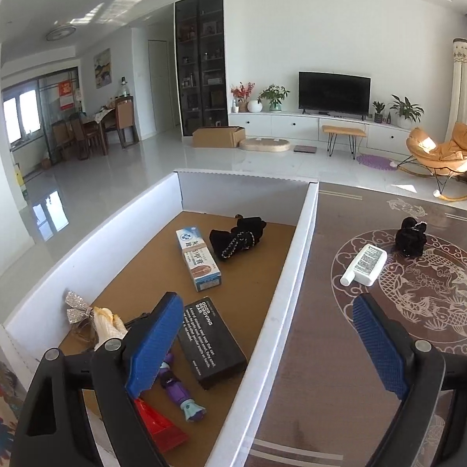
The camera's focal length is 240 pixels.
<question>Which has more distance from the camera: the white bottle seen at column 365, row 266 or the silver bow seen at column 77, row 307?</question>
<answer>The white bottle</answer>
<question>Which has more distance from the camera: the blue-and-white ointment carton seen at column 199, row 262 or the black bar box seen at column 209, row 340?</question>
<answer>The blue-and-white ointment carton</answer>
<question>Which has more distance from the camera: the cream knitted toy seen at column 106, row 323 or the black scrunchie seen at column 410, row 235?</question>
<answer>The black scrunchie</answer>
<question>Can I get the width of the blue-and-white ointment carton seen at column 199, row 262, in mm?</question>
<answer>43 mm</answer>
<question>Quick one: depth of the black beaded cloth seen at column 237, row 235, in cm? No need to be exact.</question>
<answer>39 cm</answer>
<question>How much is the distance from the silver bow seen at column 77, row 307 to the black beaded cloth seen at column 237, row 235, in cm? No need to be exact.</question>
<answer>27 cm</answer>
